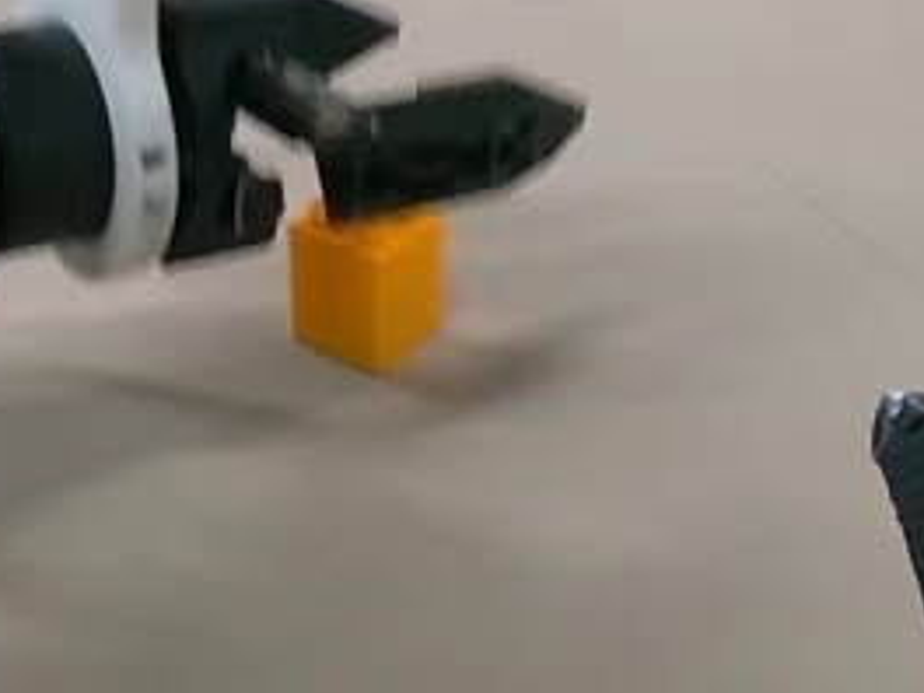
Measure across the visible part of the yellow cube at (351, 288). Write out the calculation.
Physical span: about 4.0 cm
Edges: (295, 288), (446, 288)
Span in pixels = 446 - 295 = 151 px
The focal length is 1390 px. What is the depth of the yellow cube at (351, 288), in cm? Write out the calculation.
Distance = focal length * physical span / span in pixels = 1390 * 4.0 / 151 = 36.8 cm
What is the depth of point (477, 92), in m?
0.325
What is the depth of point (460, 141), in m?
0.322
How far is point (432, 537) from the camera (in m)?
0.312
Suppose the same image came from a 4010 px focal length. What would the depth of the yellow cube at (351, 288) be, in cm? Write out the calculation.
Distance = focal length * physical span / span in pixels = 4010 * 4.0 / 151 = 106.2 cm
